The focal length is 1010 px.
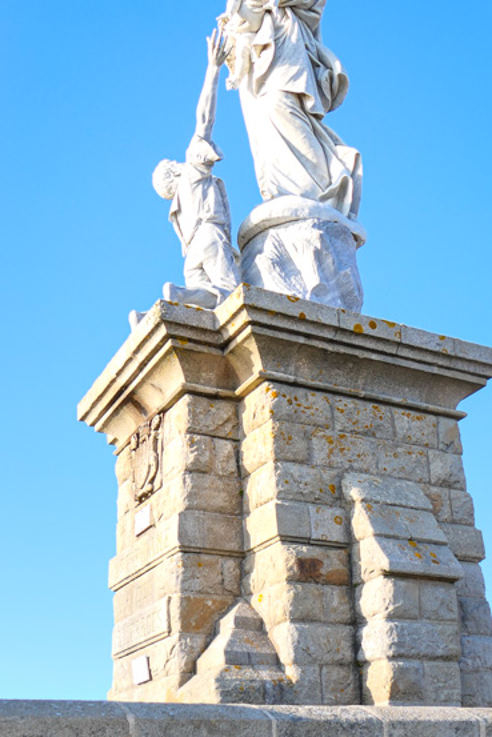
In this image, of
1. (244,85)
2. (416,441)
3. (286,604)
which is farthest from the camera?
(244,85)

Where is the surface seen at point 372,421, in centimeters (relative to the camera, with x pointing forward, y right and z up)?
(604, 76, -32)

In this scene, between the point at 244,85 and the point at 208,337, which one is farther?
the point at 244,85

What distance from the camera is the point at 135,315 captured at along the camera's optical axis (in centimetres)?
643

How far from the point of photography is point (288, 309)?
18.7ft

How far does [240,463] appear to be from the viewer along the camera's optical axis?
5.88 m

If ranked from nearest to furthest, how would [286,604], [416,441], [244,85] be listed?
[286,604] → [416,441] → [244,85]

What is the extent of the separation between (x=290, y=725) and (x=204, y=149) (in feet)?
13.5

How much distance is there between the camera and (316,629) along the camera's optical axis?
5237 millimetres

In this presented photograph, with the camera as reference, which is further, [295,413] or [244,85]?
[244,85]

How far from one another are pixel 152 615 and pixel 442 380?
2.27 metres

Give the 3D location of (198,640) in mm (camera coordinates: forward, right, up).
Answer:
(5412, -253, -1436)

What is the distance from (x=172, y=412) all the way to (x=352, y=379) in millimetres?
1089

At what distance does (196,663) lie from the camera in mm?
5366

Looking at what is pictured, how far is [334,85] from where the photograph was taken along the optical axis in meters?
7.61

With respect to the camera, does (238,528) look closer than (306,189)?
Yes

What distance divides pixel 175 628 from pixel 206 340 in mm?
1594

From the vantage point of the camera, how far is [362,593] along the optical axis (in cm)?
539

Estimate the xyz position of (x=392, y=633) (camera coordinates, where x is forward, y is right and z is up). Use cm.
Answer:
(517, 74, -134)

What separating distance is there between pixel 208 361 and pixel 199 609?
4.56 ft

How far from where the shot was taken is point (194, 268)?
667cm

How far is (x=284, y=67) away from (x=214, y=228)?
1546mm

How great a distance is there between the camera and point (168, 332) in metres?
5.72
